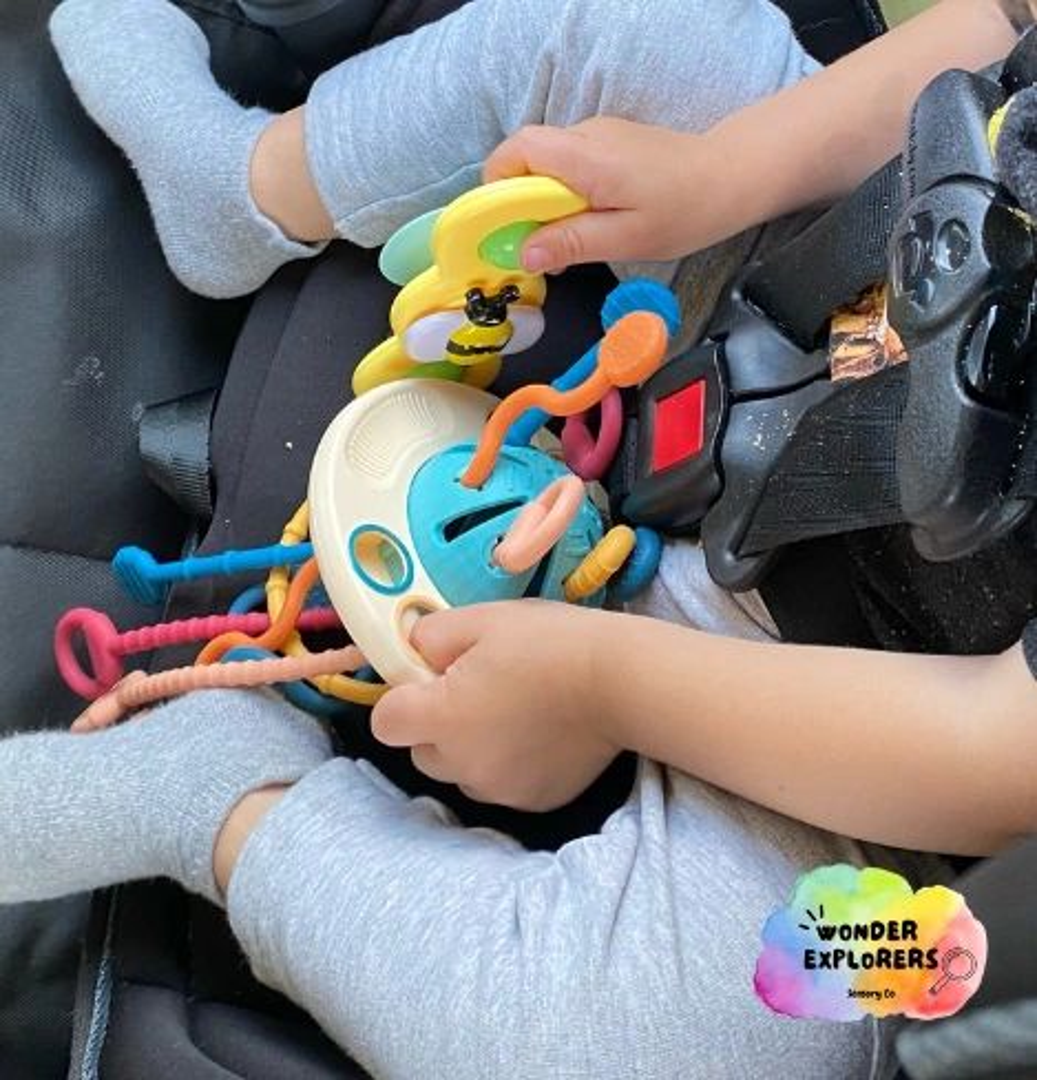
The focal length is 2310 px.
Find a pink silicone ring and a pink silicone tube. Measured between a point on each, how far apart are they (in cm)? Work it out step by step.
Pink silicone ring: at (93, 647), depth ≈ 82.8 cm
Pink silicone tube: at (211, 680), depth ≈ 79.8 cm
Gap in the image plane ≈ 4.7 cm
Depth gap = 82.8 - 79.8 = 3.0 cm
Straight-line distance = sqrt(gap in the image plane^2 + depth gap^2) = sqrt(4.7^2 + 3.0^2) = 5.6 cm
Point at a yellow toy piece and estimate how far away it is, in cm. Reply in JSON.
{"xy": [467, 271], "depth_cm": 77.4}
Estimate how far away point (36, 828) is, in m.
0.779
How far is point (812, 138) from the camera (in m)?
0.780
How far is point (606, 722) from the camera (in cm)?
75.6
